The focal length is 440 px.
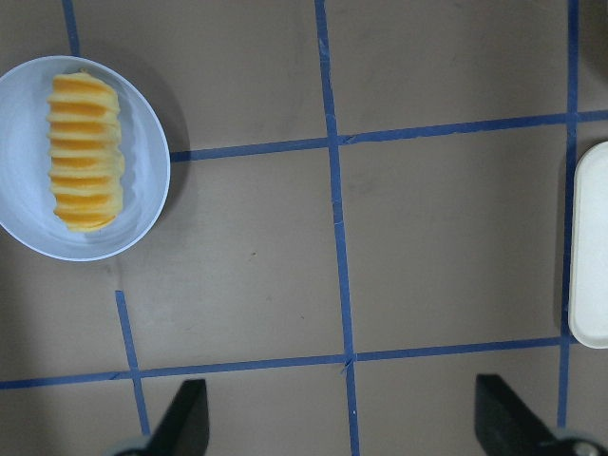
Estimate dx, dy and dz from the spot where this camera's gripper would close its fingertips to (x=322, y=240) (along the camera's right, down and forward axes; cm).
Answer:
(0.6, -4.4, 30.8)

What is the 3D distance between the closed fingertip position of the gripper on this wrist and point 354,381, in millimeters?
364

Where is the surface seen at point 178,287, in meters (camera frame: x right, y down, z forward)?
(-0.140, 0.065, 0.482)

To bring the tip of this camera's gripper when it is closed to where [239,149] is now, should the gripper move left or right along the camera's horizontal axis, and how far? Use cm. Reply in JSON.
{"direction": "left", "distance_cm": 7.9}

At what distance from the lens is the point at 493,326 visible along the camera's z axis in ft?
1.591

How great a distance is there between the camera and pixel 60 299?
489mm

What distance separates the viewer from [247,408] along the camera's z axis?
513 millimetres

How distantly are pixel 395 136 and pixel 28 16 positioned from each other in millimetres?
378

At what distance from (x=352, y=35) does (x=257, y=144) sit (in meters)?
0.140

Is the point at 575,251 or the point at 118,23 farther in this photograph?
the point at 575,251

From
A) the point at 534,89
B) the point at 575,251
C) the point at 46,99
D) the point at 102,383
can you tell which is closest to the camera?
the point at 46,99

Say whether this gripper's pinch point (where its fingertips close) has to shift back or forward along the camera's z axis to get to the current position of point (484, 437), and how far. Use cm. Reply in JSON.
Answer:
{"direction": "back", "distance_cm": 2.2}

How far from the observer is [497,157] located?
0.446 metres

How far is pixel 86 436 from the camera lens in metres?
0.526

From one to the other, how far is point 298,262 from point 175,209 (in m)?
0.142

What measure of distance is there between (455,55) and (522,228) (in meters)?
0.189

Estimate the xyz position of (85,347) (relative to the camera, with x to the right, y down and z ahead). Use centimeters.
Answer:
(-25.1, 13.5, 50.0)

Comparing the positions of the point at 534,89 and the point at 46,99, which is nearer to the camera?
the point at 46,99

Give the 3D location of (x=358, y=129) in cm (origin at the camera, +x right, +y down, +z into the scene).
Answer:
(5.3, -9.9, 44.3)

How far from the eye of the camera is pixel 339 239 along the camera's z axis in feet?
1.534

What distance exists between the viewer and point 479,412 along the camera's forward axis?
142mm

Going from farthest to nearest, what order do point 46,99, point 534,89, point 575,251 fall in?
point 575,251 > point 534,89 > point 46,99

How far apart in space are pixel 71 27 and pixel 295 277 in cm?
33.4

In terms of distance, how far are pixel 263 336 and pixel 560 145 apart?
36.9cm

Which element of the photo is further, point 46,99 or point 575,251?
point 575,251

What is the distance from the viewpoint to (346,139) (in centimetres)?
44.5

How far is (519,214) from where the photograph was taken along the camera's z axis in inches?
18.02
